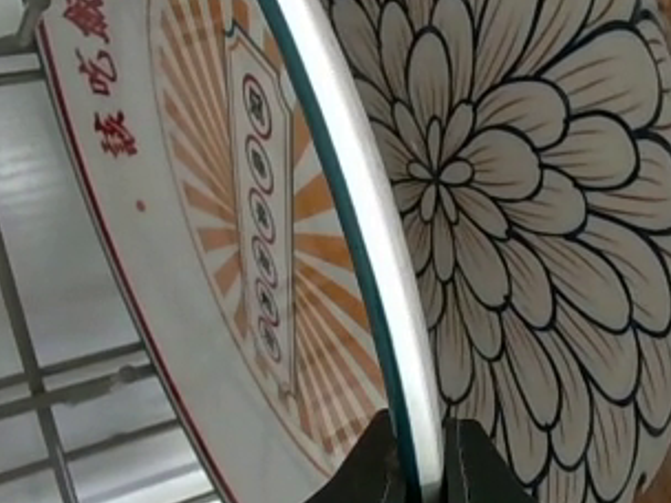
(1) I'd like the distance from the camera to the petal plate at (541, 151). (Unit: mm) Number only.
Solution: 184
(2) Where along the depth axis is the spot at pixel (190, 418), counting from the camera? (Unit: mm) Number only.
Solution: 265
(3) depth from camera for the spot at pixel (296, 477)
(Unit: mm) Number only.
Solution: 219
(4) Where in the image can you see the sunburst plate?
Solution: (212, 151)
